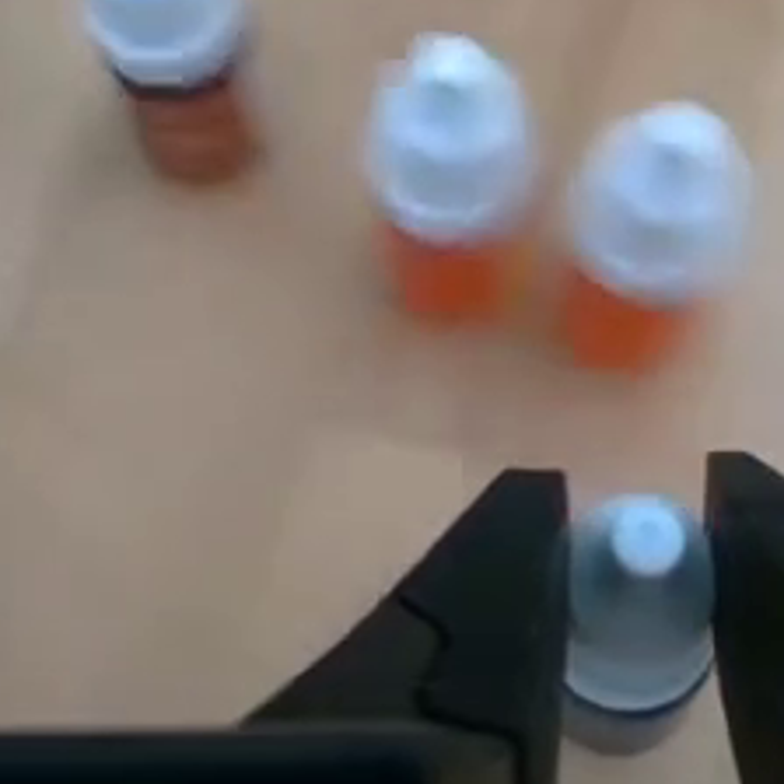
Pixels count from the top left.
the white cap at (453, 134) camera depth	11.9 cm
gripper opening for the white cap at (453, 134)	1.8 cm
